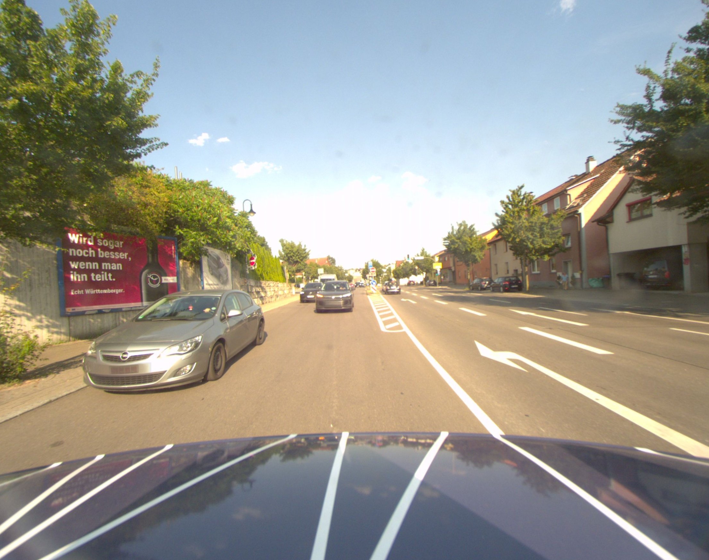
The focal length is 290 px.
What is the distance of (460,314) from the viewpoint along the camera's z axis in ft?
45.1

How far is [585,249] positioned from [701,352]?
1940 centimetres

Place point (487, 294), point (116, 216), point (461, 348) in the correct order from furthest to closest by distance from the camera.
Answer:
point (487, 294) → point (116, 216) → point (461, 348)

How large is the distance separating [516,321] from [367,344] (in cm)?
662

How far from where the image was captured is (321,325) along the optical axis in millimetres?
11360

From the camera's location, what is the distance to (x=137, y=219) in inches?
383

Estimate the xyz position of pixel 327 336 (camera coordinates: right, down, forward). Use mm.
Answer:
(-857, 1751, 8938)

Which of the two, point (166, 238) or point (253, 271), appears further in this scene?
point (253, 271)

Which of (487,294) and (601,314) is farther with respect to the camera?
(487,294)

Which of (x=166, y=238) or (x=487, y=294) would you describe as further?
(x=487, y=294)

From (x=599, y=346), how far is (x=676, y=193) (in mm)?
7031

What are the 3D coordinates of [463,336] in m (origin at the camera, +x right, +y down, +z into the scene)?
(3.21, 1.66, 8.73)

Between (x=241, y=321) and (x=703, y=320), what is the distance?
14.7m

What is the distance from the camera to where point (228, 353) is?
5.16m

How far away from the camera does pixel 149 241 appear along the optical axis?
33.2 ft

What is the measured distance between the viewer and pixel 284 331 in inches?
396

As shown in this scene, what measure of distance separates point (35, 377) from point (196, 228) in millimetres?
7606

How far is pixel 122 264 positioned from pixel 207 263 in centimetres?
384

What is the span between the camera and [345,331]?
9.76 metres

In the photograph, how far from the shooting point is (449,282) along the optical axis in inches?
2542

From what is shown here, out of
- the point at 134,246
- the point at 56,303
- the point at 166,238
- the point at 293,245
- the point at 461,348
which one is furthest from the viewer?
the point at 293,245

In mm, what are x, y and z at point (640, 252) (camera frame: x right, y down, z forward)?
(16432, -1575, 17466)

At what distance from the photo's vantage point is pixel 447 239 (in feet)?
128
